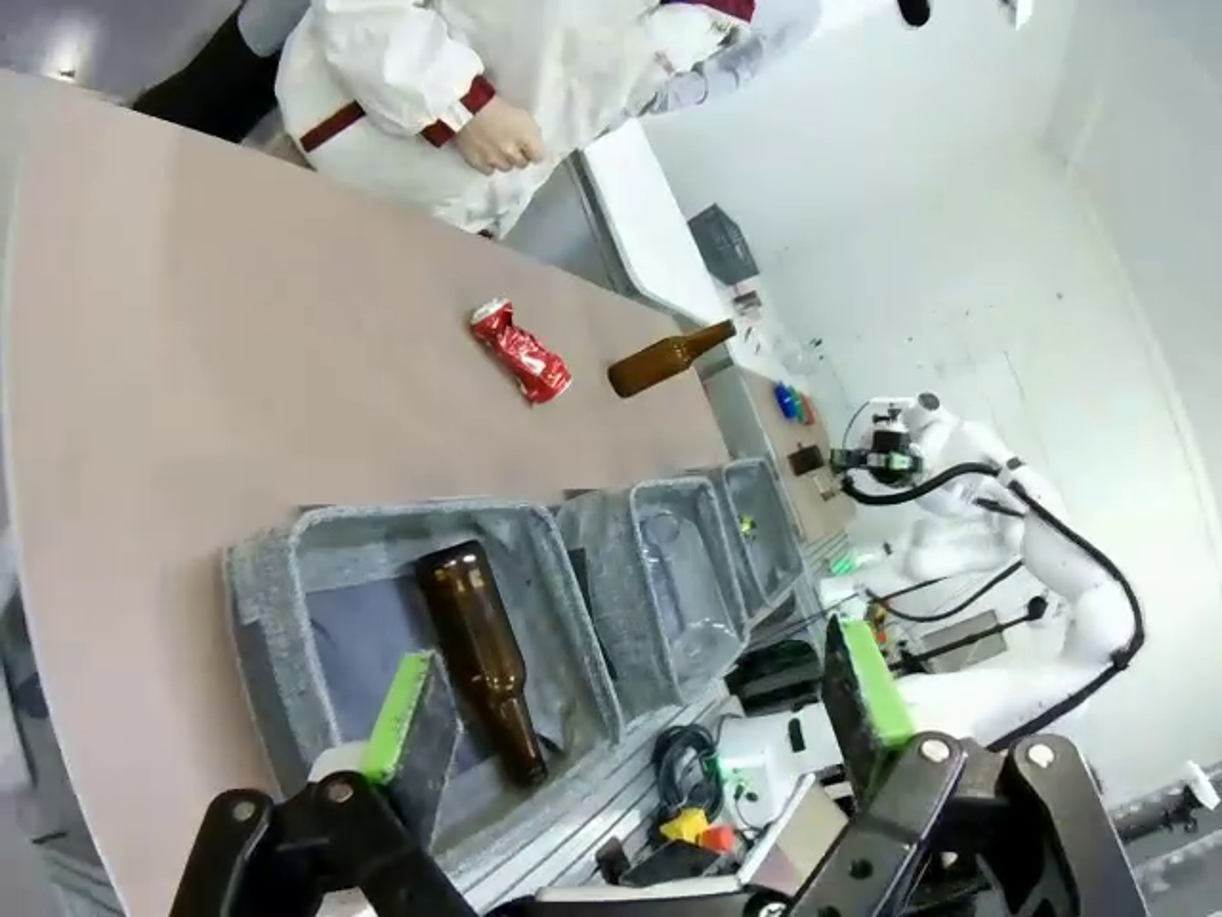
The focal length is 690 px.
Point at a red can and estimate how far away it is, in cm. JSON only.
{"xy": [522, 352], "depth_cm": 73.4}
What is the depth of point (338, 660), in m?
0.427
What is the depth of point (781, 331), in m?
3.292
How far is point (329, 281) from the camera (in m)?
0.554
